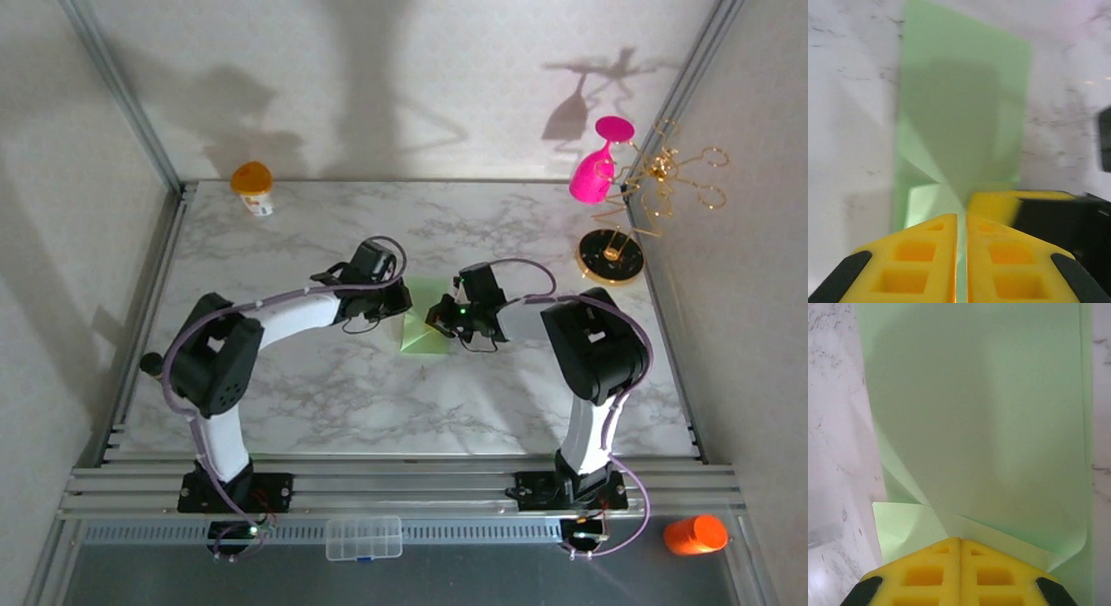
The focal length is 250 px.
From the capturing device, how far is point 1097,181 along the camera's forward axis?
0.255 m

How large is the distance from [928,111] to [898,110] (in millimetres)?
18

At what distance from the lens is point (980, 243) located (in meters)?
0.068

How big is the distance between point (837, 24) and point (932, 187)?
0.098m

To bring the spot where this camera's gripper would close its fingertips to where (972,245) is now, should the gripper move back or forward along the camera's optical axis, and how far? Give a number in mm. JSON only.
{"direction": "back", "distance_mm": 27}

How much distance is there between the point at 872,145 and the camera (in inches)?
5.08

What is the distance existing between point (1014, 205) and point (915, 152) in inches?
2.49

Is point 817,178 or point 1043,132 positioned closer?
point 817,178

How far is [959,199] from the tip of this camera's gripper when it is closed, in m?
0.068

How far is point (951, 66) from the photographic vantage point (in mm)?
149

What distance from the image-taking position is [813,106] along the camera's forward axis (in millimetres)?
113

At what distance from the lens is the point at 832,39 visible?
11.4 cm

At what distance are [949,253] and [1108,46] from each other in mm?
263

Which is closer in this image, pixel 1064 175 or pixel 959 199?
pixel 959 199

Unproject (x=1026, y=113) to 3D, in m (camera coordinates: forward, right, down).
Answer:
(0.187, 0.051, -0.029)

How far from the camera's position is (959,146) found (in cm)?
15.8

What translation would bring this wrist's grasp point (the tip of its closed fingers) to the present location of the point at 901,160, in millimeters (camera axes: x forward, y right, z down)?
(43, -34, -24)

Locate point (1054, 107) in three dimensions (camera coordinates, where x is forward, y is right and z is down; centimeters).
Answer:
(20.5, 8.0, -3.7)

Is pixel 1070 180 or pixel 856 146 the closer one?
pixel 856 146

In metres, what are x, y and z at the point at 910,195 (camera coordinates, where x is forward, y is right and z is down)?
(0.144, -0.029, 0.026)

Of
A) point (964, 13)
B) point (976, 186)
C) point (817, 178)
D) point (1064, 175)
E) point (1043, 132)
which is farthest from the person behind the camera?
point (1064, 175)

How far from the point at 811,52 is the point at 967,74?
8.5cm

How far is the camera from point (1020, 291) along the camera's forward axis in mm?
59

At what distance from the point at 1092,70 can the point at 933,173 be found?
18.2 cm

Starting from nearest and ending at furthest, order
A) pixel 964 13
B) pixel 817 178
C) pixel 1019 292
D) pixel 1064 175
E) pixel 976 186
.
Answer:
pixel 1019 292 < pixel 817 178 < pixel 964 13 < pixel 976 186 < pixel 1064 175

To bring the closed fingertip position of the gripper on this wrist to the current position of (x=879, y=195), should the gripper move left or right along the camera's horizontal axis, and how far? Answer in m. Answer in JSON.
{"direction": "left", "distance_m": 0.044}

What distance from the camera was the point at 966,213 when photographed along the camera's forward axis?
0.167 metres
